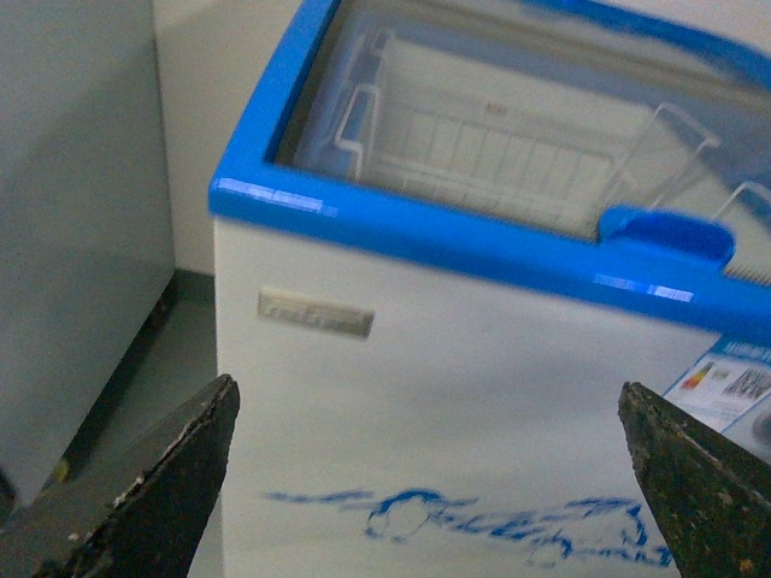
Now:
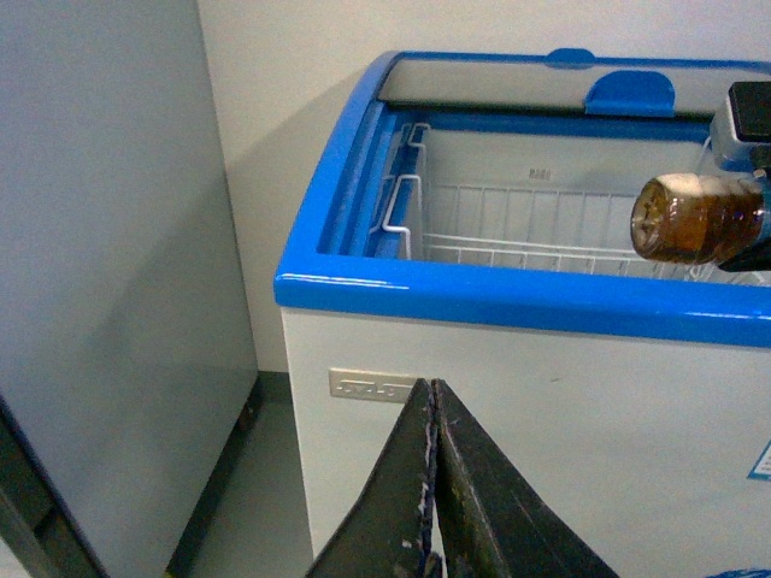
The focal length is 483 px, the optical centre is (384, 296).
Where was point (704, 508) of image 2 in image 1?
[587, 451]
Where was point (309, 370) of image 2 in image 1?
[238, 286]
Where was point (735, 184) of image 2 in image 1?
moved
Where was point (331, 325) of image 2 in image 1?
[270, 243]
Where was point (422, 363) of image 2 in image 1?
[361, 295]
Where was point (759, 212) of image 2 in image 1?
moved
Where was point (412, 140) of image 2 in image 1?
[374, 46]
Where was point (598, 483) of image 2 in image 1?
[503, 423]
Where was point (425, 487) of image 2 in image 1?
on the gripper
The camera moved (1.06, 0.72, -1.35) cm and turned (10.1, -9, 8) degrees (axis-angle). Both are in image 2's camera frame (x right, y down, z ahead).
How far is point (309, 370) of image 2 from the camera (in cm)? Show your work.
Match in image 1: (238, 286)
Lens distortion: small
Corrected for the turn = (238, 286) rotated by (-10.1, 9, -8) degrees = (322, 385)
Disparity in y = 385 - 370 = 15 px
Pixels from centre = 385 - 296 = 89 px
Depth = (focal length * move down - pixels from centre * move ahead) / disparity = (483 * 0.72 - 89 * (-1.35)) / 15 = (347.76 - (-120.15)) / 15 = 467.91 / 15 = 31.2 cm
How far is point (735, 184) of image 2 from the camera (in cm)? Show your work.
Match in image 1: it moved, so can't triangulate
Estimated depth ~ 24.2 cm
